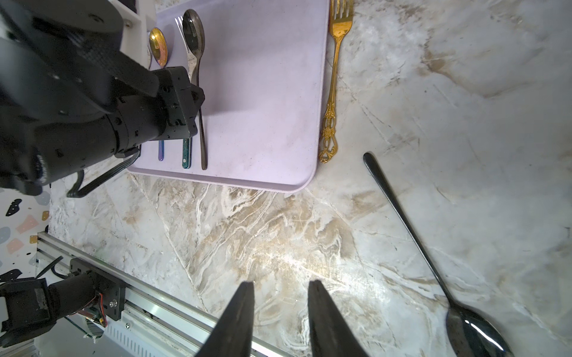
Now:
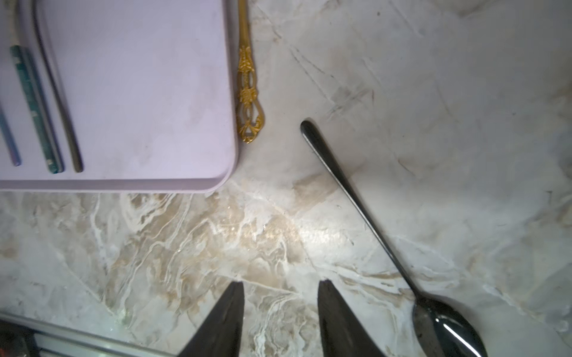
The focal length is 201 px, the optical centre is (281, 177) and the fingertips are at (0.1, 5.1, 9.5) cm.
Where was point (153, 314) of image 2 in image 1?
[223, 285]
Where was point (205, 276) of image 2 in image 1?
[271, 259]
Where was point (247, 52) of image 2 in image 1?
[332, 106]
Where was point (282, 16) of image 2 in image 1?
[358, 87]
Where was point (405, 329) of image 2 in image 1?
[439, 335]
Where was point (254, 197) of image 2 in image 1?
[321, 202]
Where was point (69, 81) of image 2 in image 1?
[211, 114]
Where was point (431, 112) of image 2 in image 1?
[463, 157]
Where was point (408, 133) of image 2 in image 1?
[445, 170]
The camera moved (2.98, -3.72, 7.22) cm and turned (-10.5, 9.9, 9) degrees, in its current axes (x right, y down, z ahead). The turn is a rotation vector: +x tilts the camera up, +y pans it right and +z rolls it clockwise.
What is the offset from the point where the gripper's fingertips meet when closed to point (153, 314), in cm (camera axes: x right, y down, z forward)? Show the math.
Match in image 1: (223, 285)
Lens distortion: small
Corrected for the turn = (223, 285) rotated by (10.5, -9.9, -9) degrees = (205, 256)
Parallax in y = 256 − 314 = -58 px
Pixels from centre = 256 − 177 = 79 px
Depth = (focal length × move down − pixels from centre × move ahead) ÷ parallax = (201 × (-3.72) − 79 × 7.22) ÷ (-58) = (-747.72 − 570.38) ÷ (-58) = -1318.1 ÷ (-58) = 22.7 cm
Right of the camera ≈ -14.6 cm
Down from the camera ≈ 14.5 cm
From the fingertips = (right, down, depth) − fingertips = (-14.6, 14.5, 22.7) − (0.1, 5.1, 9.5) = (-14.7, 9.4, 13.2) cm
Between the fingers? no
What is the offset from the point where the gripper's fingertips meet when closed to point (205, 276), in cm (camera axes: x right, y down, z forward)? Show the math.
Match in image 1: (271, 259)
Lens distortion: small
Corrected for the turn = (271, 259) rotated by (10.5, -9.9, -9) degrees = (247, 223)
Parallax in y = 223 − 276 = -53 px
Pixels from centre = 223 − 177 = 46 px
Depth = (focal length × move down − pixels from centre × move ahead) ÷ parallax = (201 × (-3.72) − 46 × 7.22) ÷ (-53) = (-747.72 − 332.12) ÷ (-53) = -1079.84 ÷ (-53) = 20.4 cm
Right of the camera ≈ -7.8 cm
Down from the camera ≈ 9.4 cm
From the fingertips = (right, down, depth) − fingertips = (-7.8, 9.4, 20.4) − (0.1, 5.1, 9.5) = (-7.9, 4.3, 10.9) cm
Between the fingers? no
